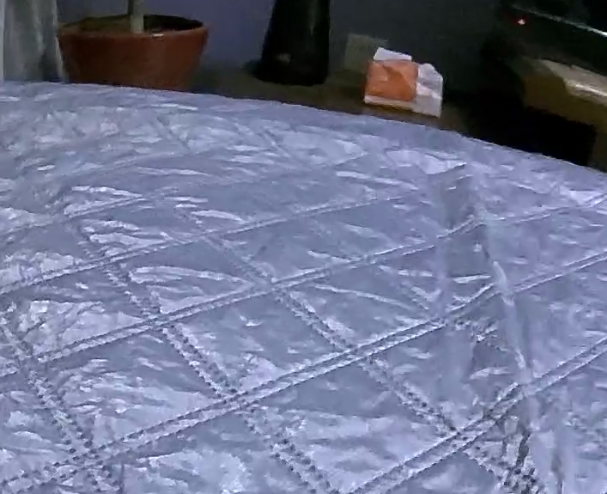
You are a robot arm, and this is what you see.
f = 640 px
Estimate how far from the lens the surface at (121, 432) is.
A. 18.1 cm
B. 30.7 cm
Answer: A.
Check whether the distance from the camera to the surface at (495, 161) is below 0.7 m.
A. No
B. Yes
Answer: B.
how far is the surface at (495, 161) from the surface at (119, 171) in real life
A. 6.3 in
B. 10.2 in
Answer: B.
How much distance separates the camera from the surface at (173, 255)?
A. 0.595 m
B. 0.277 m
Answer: B.
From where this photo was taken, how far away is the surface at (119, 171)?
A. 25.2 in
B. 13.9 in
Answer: B.
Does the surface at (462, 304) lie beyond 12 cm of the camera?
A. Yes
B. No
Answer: A.
